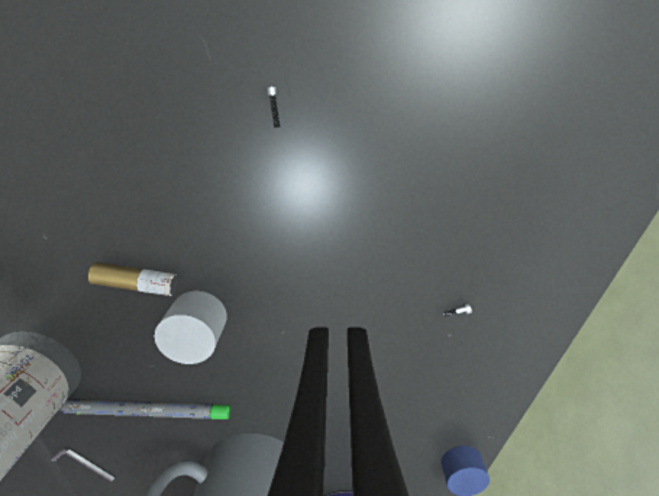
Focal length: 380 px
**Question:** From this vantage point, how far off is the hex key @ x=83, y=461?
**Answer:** approximately 13 inches

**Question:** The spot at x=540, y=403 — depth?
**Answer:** approximately 27 inches

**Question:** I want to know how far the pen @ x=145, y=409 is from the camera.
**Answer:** approximately 12 inches

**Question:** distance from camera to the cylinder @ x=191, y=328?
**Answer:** approximately 9 inches

